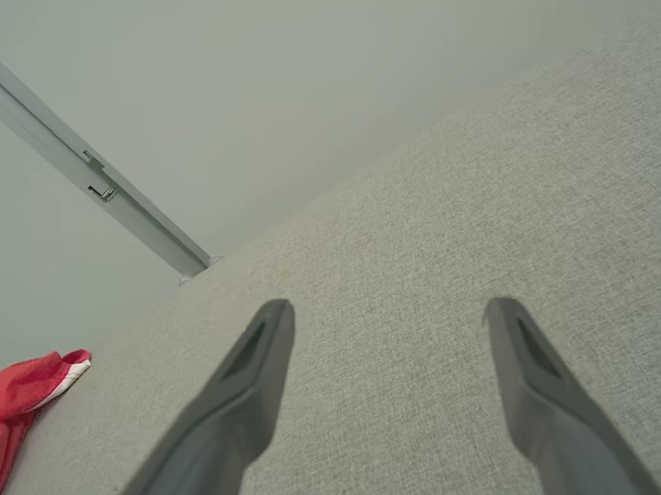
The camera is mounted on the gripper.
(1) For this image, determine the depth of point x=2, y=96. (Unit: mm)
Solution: 711
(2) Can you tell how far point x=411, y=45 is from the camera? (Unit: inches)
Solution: 25.7
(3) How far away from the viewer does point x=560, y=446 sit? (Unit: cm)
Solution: 6.8
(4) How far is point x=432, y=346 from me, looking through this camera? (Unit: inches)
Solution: 9.3
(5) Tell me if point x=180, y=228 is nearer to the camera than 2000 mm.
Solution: Yes.
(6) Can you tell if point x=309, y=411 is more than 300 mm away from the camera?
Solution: No.
